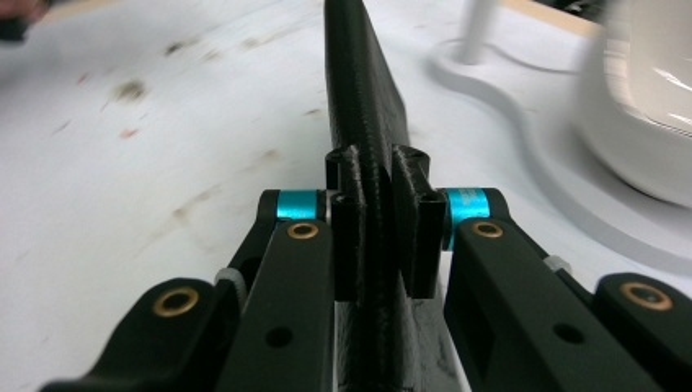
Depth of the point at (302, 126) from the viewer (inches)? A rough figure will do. 10
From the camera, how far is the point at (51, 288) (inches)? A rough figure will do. 7
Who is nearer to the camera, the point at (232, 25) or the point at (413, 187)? point at (413, 187)
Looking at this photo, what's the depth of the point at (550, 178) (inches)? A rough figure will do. 8
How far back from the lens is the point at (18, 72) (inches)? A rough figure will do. 12
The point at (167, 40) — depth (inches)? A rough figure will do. 13
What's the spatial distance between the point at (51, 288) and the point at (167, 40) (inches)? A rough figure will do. 10
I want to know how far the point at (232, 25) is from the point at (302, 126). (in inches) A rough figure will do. 7
